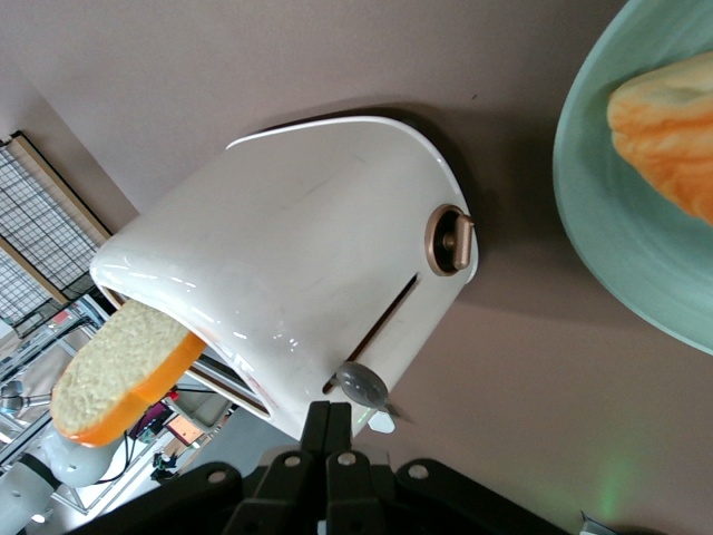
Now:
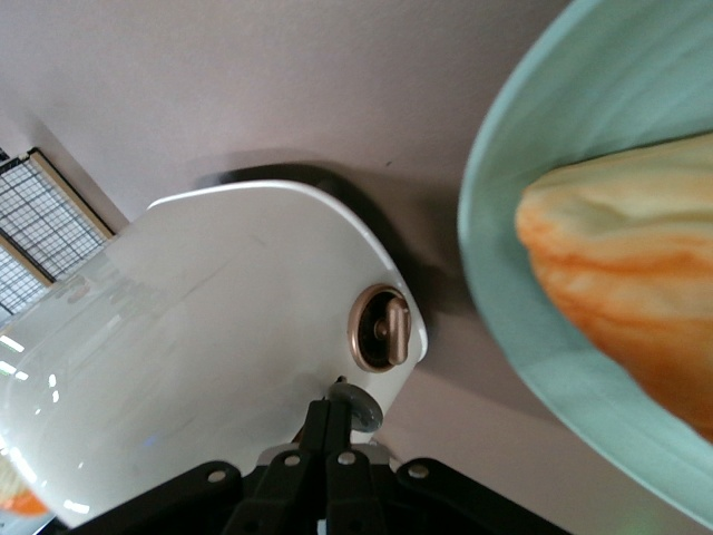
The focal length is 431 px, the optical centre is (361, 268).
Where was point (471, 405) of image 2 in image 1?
[504, 330]
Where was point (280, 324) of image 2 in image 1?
[393, 222]
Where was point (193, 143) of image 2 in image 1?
[256, 100]
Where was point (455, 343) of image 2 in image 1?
[501, 266]
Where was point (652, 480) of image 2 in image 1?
[682, 335]
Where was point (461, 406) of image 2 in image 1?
[493, 334]
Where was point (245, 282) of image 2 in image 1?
[363, 188]
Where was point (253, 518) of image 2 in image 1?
on the gripper
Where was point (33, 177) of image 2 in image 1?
[10, 164]
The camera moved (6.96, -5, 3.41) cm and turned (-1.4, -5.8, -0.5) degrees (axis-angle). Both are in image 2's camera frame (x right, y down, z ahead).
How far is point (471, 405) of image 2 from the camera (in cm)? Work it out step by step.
In image 1: (504, 330)
Lens distortion: small
With the camera's turn undone = (504, 330) rotated by (1.4, 5.8, 0.5) degrees = (553, 323)
Shift in x = 553 − 471 = 82 px
Pixels from centre = 553 − 361 = 192 px
Depth = (focal length × move right − pixels from centre × move ahead) / shift = (431 × 6.96 − 192 × 3.41) / 82 = (2999.76 − 654.72) / 82 = 2345.04 / 82 = 28.6 cm
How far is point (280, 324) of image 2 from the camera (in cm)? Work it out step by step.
In image 1: (393, 222)
Lens distortion: small
With the camera's turn undone = (393, 222) rotated by (1.4, 5.8, 0.5) degrees = (438, 211)
Shift in x = 438 − 280 = 158 px
Pixels from centre = 438 − 361 = 77 px
Depth = (focal length × move right − pixels from centre × move ahead) / shift = (431 × 6.96 − 77 × 3.41) / 158 = (2999.76 − 262.57) / 158 = 2737.19 / 158 = 17.3 cm
